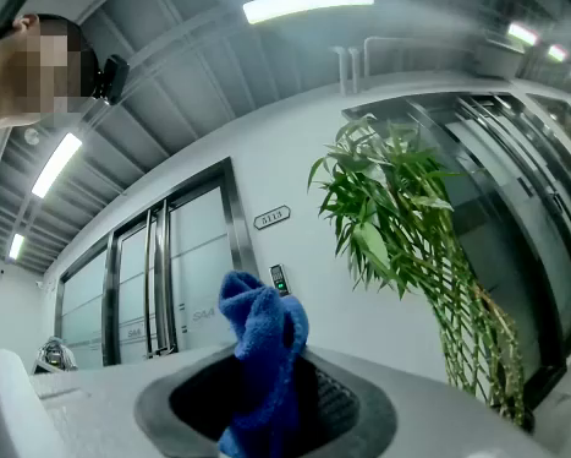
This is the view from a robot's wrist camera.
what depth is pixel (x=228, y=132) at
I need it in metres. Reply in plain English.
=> Relative to the camera, pixel (x=228, y=132) sits at a depth of 1.93 m.
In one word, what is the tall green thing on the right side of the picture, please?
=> Plant
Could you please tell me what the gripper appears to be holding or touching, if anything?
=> A blue cloth
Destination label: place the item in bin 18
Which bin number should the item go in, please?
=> Bin 18
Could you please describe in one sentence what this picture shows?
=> A wide-angle indoor view shows a blue cloth in front of a dark, rounded opening in a pale surface, with frosted glass doors, a white wall, a leafy green plant and a person with a blurred face at the upper left.
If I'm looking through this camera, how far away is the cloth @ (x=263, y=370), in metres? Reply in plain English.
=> Looking through the camera, the cloth @ (x=263, y=370) is about 0.07 m away.
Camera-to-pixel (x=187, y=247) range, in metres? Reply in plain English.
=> Along the camera's viewing axis, pixel (x=187, y=247) is 1.41 m out.
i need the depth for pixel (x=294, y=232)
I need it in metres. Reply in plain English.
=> In this image, the depth of pixel (x=294, y=232) is roughly 1.16 m.
